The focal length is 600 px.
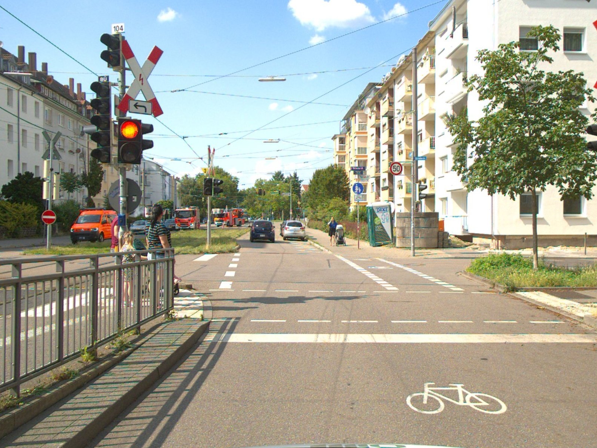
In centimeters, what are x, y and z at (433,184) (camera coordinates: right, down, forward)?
(1057, -292, 4673)

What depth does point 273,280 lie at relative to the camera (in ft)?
49.1

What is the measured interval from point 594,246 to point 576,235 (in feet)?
3.50

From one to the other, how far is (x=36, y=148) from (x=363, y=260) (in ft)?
170

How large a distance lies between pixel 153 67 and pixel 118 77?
2.05 ft

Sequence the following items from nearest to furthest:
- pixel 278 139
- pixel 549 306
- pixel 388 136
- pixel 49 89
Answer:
pixel 549 306
pixel 278 139
pixel 388 136
pixel 49 89

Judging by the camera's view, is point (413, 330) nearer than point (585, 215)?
Yes

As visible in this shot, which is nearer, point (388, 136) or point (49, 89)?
point (388, 136)

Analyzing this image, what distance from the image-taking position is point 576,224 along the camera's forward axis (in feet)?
103

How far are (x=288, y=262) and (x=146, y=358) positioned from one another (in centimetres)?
1564

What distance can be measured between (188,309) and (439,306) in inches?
170

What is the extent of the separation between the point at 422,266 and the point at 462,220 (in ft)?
55.5

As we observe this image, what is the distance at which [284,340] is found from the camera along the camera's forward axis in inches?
296

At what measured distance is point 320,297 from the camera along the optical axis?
1168cm

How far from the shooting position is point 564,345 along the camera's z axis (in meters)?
7.09

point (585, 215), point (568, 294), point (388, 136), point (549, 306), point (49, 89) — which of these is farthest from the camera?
point (49, 89)

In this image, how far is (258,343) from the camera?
7351mm

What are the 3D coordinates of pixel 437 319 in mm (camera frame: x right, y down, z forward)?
(2081, 1362, 8954)

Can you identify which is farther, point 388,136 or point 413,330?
point 388,136

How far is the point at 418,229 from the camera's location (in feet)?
98.2

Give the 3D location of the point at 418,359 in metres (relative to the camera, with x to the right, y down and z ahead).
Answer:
(1.29, 1.40, 6.46)

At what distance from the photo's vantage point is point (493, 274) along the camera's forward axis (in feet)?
48.2

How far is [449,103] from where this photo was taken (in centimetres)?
3932
